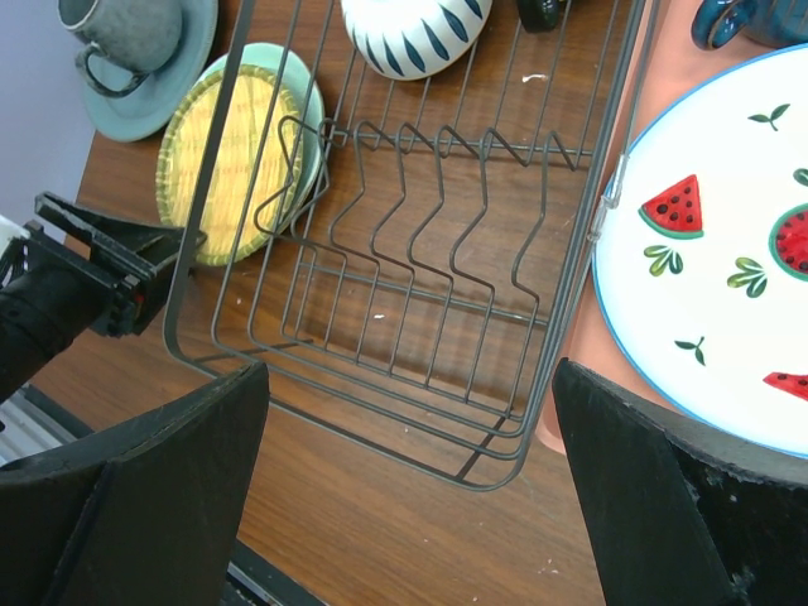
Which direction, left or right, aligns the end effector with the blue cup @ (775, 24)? Going by the photo, right.
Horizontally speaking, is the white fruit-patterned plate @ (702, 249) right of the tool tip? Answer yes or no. yes
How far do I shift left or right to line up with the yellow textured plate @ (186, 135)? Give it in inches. Just about 8.5 inches to the left.
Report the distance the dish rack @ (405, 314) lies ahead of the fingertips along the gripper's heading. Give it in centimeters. Estimated 15.7 centimeters.
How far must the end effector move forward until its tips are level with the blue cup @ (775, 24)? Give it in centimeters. The blue cup @ (775, 24): 18.6 centimeters.
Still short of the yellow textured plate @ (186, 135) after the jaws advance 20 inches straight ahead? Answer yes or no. no
